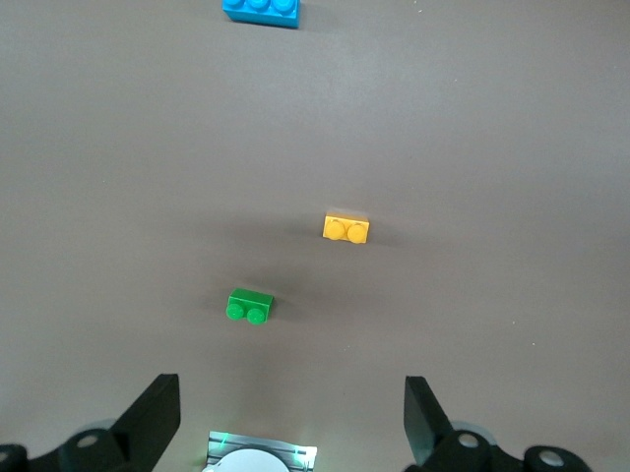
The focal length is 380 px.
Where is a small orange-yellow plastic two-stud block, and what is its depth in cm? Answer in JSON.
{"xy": [340, 226], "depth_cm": 54.3}
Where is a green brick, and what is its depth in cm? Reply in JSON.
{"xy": [246, 304], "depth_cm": 58.5}
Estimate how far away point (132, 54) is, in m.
0.53
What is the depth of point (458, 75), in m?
0.52
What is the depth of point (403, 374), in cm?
65.3
